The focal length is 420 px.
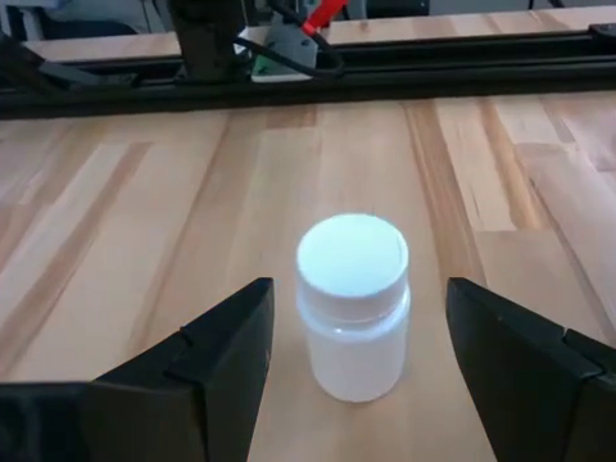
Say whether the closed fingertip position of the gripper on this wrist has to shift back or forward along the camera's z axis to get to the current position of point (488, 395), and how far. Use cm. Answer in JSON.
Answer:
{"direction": "back", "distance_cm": 2.4}

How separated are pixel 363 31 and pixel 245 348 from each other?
439mm

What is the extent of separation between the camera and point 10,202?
294 mm

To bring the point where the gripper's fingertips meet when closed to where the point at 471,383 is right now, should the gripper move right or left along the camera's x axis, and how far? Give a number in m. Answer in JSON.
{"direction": "right", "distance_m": 0.021}

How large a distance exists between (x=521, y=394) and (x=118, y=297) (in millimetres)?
204

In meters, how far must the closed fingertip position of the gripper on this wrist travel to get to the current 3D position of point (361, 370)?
0.051

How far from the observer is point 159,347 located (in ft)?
0.228

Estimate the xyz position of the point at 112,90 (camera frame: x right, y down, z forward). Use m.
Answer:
(-0.163, -0.118, 0.355)

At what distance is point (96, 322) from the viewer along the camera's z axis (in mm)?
213

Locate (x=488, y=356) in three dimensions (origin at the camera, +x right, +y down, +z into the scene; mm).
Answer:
(37, 26, 84)

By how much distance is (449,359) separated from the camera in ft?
0.581

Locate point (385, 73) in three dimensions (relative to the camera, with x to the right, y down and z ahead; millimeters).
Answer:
(63, -127, 334)

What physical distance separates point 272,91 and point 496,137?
178 millimetres

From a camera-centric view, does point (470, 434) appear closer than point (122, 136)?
Yes

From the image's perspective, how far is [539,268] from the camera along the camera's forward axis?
205 mm

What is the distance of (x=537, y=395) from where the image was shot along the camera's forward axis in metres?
0.068

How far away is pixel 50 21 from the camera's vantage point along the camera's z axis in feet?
4.981

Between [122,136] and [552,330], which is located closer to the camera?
[552,330]

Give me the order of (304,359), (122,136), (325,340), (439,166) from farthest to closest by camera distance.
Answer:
1. (122,136)
2. (439,166)
3. (304,359)
4. (325,340)

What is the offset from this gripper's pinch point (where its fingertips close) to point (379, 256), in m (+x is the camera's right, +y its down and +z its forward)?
(0.006, -0.010, 0.022)

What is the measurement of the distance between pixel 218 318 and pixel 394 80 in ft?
0.981

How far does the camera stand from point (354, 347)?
13.6cm

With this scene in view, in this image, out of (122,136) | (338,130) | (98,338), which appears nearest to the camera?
(98,338)

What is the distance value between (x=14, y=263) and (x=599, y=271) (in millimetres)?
321

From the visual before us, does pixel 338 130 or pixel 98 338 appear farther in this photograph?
pixel 338 130

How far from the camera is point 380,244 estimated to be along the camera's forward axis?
0.437ft

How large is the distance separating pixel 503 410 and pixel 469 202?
0.184 m
